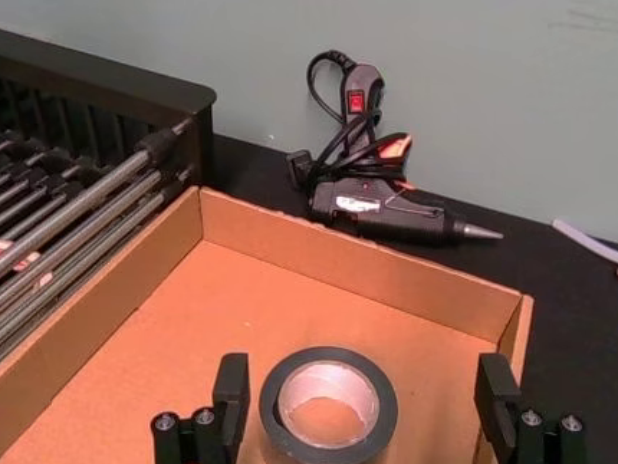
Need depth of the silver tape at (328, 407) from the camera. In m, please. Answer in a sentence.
Seen from the camera, the silver tape at (328, 407) lies at a depth of 0.28 m.
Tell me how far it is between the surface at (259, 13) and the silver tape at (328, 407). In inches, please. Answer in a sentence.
The actual distance between the surface at (259, 13) and the silver tape at (328, 407) is close to 10 in.
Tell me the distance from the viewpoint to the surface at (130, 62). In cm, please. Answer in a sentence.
The range from the camera to the surface at (130, 62) is 46 cm.
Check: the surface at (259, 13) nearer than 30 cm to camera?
No
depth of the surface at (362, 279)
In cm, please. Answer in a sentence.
The camera sees the surface at (362, 279) at a depth of 33 cm.
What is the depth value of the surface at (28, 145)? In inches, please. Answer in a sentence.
Along the camera's viewing axis, the surface at (28, 145) is 16 in out.
